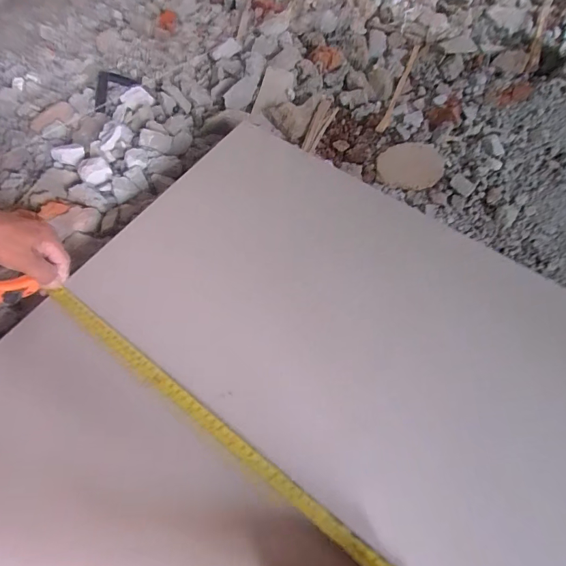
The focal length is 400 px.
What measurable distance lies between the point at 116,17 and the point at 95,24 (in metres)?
0.05

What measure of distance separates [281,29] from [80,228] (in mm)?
559

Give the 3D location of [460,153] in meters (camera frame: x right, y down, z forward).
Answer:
(0.283, -0.207, 0.630)

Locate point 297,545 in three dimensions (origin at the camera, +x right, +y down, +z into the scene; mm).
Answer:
(13, 234, 353)

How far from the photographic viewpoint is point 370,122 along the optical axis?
671 mm

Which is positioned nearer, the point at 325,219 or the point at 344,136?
the point at 325,219

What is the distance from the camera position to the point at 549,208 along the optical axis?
56.2 centimetres

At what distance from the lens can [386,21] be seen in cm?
79.6

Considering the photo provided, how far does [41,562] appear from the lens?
36.5 cm

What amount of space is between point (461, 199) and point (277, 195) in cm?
27.7

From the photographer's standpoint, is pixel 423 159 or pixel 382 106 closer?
pixel 423 159

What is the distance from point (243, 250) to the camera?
1.748ft

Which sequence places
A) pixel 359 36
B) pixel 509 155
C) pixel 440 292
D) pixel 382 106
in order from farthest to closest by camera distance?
pixel 359 36 → pixel 382 106 → pixel 509 155 → pixel 440 292

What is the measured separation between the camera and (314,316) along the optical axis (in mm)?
503

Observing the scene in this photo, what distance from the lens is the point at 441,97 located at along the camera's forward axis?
690mm

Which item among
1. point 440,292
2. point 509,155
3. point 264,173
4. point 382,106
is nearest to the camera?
point 440,292

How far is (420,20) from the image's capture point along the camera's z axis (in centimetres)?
79.4

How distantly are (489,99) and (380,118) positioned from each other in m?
0.19

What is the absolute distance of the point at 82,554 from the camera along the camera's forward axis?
369 millimetres

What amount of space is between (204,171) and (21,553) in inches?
18.46

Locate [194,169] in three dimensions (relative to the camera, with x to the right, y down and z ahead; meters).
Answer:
(-0.125, -0.160, 0.557)

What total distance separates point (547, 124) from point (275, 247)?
1.629 ft

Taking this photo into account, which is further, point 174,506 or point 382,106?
point 382,106
